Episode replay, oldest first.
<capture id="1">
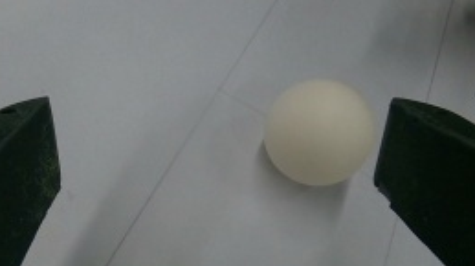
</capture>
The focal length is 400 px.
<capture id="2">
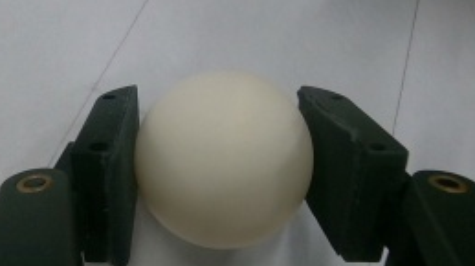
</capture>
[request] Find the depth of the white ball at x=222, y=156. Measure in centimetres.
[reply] Roughly 6.7 centimeters
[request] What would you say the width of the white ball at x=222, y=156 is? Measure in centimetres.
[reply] Roughly 3.4 centimeters
